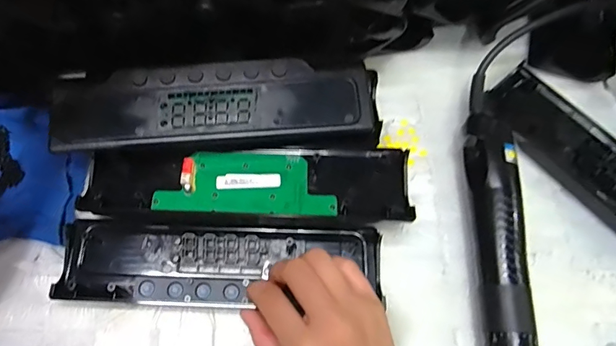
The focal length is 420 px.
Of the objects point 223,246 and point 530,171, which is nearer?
point 223,246

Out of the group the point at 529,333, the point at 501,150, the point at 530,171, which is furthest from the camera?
the point at 530,171

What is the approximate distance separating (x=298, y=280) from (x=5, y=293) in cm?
23.4

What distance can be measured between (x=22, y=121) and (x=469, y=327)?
410mm

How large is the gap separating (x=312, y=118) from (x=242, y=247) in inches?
4.53

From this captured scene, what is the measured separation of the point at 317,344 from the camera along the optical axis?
0.820ft

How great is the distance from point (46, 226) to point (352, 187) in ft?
0.83

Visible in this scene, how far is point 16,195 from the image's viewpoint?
337mm

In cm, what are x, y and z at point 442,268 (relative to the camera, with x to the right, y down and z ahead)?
(10.3, 7.5, 34.4)

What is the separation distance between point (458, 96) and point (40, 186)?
1.235 ft

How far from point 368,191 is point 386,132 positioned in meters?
0.08

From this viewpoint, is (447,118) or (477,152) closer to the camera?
(477,152)

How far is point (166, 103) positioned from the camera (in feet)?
1.05

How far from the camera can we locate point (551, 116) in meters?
0.41

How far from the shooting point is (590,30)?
0.41 m

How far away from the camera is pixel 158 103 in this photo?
0.32 metres

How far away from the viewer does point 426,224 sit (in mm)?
357

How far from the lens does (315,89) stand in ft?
1.11

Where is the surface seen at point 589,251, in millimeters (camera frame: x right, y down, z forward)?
(215, 62, 353)

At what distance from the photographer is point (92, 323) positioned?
0.992 ft

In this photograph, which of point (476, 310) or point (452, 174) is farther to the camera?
point (452, 174)

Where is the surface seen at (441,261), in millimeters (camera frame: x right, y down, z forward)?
(103, 70, 346)

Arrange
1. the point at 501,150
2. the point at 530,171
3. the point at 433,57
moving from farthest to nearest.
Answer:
the point at 433,57, the point at 530,171, the point at 501,150
